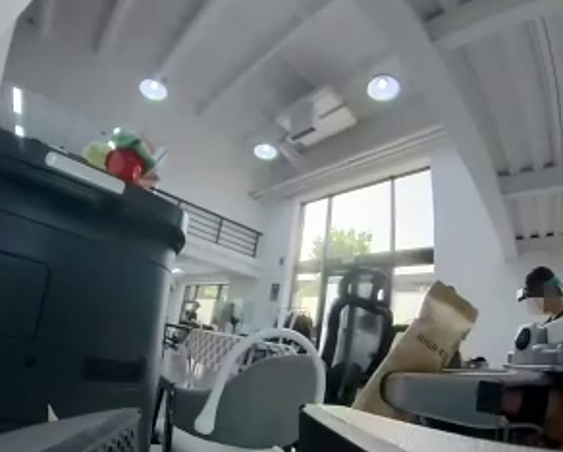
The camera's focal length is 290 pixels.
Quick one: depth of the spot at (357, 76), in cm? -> ~507.1 cm.
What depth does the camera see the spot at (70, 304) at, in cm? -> ~37.4 cm.
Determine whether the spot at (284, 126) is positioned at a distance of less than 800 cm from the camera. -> Yes.
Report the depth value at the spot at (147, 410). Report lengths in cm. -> ~46.1 cm.
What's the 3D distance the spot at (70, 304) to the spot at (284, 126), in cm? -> ~591.2 cm.
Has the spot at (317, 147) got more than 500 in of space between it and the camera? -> No.
